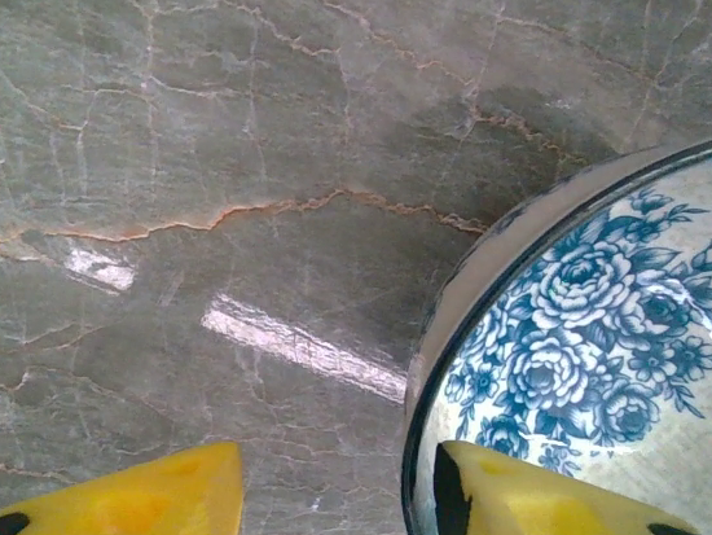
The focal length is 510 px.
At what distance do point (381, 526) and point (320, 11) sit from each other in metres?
0.156

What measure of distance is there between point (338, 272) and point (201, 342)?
4.2 centimetres

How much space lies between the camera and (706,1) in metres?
0.125

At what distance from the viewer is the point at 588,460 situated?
0.148 metres

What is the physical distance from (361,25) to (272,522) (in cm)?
14.8

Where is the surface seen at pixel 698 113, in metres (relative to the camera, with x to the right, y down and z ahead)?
(0.087, -0.039, 0.135)

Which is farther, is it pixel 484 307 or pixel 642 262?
pixel 642 262

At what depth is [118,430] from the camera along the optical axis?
141mm

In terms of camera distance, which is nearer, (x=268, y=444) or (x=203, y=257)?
(x=203, y=257)

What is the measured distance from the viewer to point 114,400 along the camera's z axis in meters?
0.137

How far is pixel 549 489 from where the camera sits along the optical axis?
0.072m

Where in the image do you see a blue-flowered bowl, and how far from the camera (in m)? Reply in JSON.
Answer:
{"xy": [594, 319], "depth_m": 0.141}

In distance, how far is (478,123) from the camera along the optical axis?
0.414ft

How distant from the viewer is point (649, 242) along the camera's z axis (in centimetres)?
12.9

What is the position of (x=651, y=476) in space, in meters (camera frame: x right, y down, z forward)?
(0.085, 0.060, 0.148)

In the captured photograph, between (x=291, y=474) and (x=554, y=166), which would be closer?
(x=554, y=166)

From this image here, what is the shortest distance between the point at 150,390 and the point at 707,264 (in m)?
0.149

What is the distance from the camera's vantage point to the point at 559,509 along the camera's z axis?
71 millimetres
